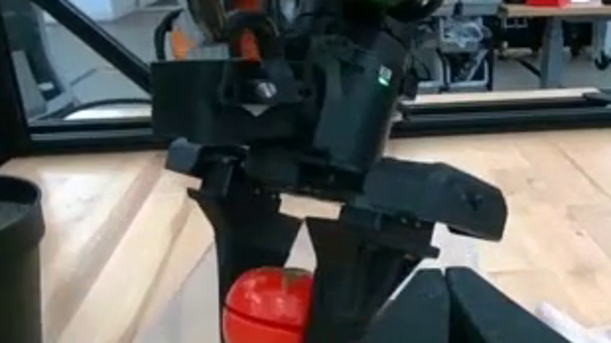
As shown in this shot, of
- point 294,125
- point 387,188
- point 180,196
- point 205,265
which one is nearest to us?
point 387,188

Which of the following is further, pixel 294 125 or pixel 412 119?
pixel 412 119

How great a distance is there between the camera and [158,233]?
21.56 inches

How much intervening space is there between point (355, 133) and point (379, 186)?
0.042 m

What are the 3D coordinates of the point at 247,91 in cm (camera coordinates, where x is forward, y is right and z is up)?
(24.5, -2.1, 3.0)

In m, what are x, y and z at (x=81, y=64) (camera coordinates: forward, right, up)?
(3.728, -1.231, 0.597)

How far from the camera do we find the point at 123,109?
0.856m

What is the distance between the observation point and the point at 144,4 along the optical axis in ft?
16.915

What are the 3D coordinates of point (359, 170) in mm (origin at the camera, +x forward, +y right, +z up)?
(273, 24, 0)

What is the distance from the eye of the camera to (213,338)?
40.2cm

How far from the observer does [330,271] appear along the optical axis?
261 mm

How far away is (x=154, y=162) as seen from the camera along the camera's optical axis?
71.0 centimetres

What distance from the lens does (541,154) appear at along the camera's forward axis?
2.146 feet

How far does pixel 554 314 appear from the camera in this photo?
14.08 inches

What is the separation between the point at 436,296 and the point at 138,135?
27.34 inches

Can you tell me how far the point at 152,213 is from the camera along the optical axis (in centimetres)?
58.3

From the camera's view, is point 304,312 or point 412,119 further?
point 412,119

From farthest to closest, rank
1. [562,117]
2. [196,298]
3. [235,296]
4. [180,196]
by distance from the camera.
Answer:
1. [562,117]
2. [180,196]
3. [196,298]
4. [235,296]

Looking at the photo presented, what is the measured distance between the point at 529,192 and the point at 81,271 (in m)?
0.381

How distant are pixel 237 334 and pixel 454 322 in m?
0.210

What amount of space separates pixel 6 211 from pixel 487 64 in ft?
7.181

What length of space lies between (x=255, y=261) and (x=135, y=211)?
0.295 meters

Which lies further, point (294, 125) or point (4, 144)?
point (4, 144)
